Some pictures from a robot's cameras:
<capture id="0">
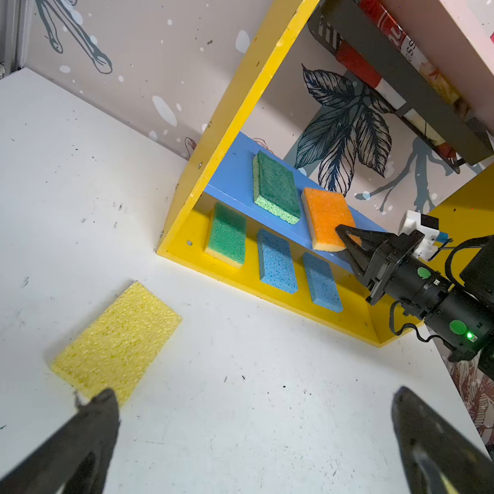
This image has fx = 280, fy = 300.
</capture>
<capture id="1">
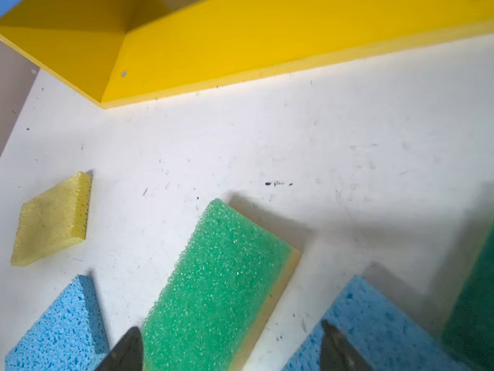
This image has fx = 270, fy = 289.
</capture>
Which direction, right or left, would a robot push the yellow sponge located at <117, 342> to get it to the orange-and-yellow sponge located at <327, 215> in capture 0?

Right.

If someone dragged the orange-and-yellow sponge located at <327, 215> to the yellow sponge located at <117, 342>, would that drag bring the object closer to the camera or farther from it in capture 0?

Closer.

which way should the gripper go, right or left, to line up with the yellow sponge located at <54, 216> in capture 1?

Left.

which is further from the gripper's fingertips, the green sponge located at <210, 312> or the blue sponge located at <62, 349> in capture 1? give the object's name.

The blue sponge.

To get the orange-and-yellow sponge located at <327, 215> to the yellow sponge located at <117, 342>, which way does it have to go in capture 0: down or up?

Down.

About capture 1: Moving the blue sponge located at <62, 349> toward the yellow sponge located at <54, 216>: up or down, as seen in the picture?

Up.

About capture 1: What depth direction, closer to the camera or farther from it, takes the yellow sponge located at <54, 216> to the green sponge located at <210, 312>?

Closer.

